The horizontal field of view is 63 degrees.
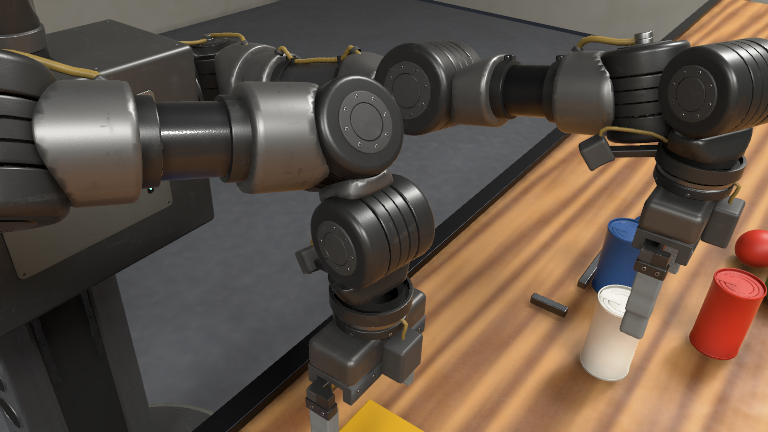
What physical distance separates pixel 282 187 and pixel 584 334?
0.520m

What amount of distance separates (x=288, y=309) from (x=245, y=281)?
217 mm

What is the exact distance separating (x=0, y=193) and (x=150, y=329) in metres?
1.773

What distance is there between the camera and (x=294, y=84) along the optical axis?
17.26 inches

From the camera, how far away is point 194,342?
1.936 meters

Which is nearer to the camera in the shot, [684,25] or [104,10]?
[684,25]

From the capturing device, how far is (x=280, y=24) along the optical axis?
4718 millimetres

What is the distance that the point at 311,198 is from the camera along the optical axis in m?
2.664

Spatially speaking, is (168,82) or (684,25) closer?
(168,82)

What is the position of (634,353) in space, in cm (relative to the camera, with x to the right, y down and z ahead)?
(31.1, 17.1, 77.8)

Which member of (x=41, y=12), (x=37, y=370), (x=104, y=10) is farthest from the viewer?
(x=104, y=10)

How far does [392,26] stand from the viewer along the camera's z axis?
477.7cm

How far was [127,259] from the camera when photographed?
0.831 m

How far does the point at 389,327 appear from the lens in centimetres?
50.7

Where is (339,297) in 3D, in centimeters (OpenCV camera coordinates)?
(-3.5, 6.4, 49.5)

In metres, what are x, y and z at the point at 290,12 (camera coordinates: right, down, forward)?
(-0.745, -1.621, 4.995)

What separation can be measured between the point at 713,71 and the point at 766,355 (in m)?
0.486

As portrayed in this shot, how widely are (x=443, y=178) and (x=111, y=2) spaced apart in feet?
8.741

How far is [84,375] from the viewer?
3.578 feet

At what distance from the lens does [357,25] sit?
187.65 inches

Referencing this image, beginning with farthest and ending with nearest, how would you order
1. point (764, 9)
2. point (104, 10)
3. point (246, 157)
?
point (104, 10), point (764, 9), point (246, 157)

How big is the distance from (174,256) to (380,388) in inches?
69.00

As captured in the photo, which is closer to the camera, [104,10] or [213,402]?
[213,402]
